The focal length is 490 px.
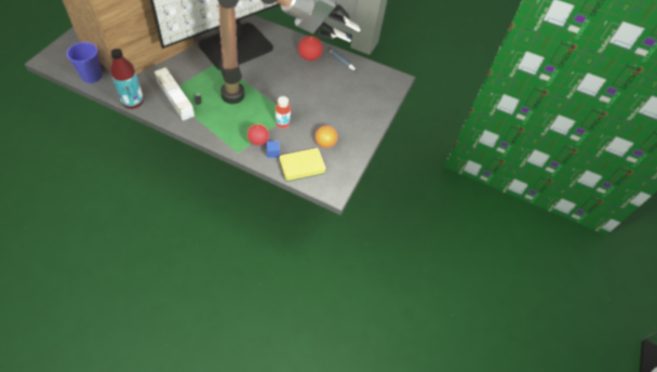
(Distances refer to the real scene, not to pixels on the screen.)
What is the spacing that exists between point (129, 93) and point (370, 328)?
1.36 metres

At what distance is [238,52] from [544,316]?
1.73m

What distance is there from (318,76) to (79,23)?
0.77m

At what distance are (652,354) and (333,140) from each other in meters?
1.77

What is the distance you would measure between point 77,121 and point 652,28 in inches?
103.25

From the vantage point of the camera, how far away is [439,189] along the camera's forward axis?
2.57m

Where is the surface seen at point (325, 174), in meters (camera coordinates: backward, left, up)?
(-1.422, 0.008, 0.033)

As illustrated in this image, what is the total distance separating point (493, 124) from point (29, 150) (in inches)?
90.47

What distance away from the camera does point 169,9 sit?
4.630 feet

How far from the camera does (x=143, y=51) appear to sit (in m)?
1.54

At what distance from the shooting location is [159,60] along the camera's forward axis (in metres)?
1.61

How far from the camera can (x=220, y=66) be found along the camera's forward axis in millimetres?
1456

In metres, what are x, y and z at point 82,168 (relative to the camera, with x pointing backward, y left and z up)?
(-2.452, 1.237, 0.090)

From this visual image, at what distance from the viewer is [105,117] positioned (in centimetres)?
264.4

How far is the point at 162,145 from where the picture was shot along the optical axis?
2.57 m

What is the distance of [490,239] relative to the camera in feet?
7.97

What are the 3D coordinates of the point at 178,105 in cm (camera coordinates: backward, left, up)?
(-146.0, 44.8, 24.1)

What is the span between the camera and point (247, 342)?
6.738ft
